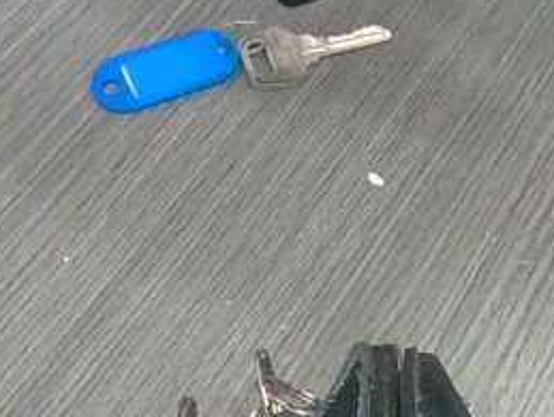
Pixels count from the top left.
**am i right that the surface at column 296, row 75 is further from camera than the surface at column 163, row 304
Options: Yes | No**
Yes

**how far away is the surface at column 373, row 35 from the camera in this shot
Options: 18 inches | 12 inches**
12 inches

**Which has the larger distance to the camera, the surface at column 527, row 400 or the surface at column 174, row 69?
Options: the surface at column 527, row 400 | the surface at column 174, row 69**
the surface at column 174, row 69

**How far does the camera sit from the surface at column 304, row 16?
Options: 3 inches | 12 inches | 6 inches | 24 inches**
12 inches

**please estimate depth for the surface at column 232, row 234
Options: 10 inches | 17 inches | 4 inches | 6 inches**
10 inches

